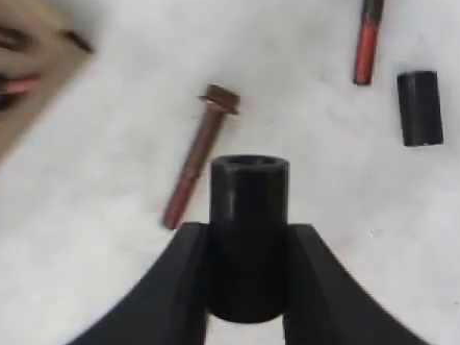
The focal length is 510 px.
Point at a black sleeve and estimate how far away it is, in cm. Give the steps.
Position in the image: (250, 193)
Edges: (246, 322), (249, 156)
Size in pixels = √((249 − 246)² + (322 − 156)²) = 166 px
Actual size ≈ 3.6 cm
Depth = focal length × actual size / size in pixels = 510 × 3.6 / 166 = 11.1 cm
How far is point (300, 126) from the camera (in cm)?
24.3
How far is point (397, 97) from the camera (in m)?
0.241
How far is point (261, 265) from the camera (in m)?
0.109
